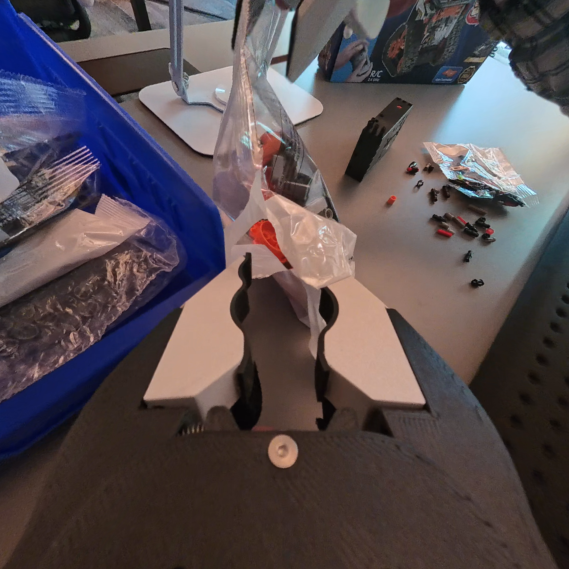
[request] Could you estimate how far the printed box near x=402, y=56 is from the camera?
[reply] approx. 41.2 centimetres
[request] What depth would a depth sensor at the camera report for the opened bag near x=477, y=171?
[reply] approx. 32.7 centimetres
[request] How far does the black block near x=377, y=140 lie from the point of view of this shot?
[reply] approx. 26.4 centimetres
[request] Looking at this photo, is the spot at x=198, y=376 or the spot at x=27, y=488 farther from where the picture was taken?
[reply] the spot at x=27, y=488
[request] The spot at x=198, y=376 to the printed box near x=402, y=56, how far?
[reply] approx. 58.4 centimetres
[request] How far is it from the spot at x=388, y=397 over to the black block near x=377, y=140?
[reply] approx. 28.4 centimetres
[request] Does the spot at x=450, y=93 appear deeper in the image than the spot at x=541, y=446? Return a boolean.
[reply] true
